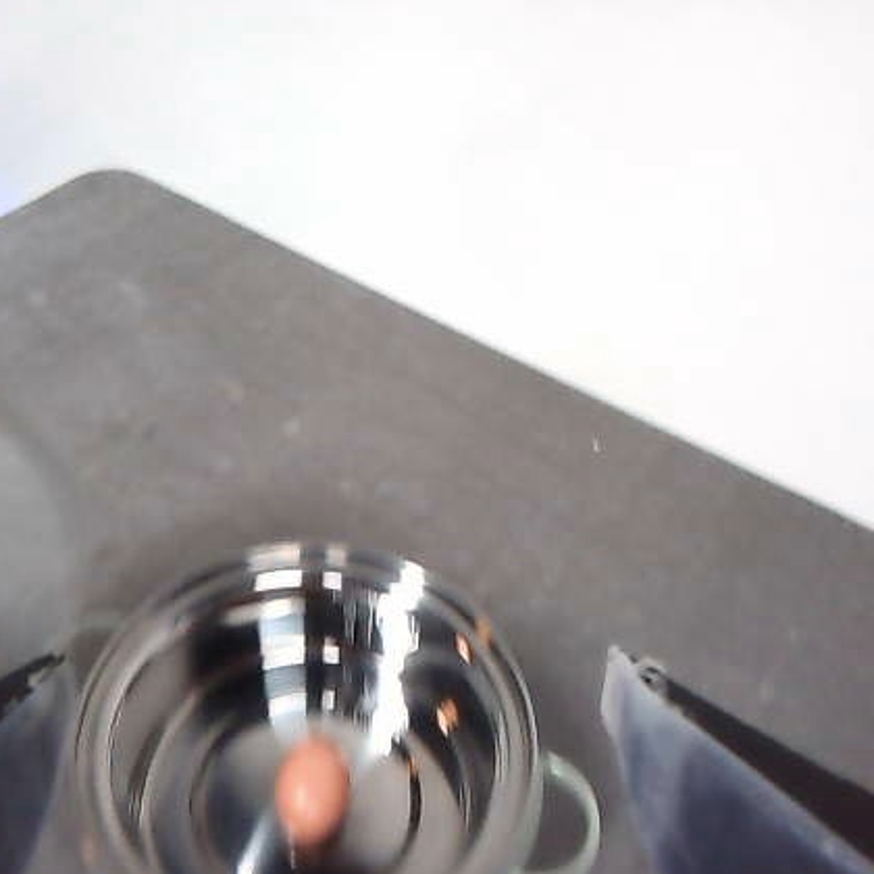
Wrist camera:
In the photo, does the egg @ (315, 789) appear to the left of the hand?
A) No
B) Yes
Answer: B
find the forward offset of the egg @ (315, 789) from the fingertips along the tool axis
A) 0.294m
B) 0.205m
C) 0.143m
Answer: A
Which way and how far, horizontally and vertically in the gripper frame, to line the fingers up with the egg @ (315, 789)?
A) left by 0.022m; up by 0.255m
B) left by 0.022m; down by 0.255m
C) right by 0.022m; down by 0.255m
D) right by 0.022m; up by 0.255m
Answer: B
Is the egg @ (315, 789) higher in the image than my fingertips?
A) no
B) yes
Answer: A
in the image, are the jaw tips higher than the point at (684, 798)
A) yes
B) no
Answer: A
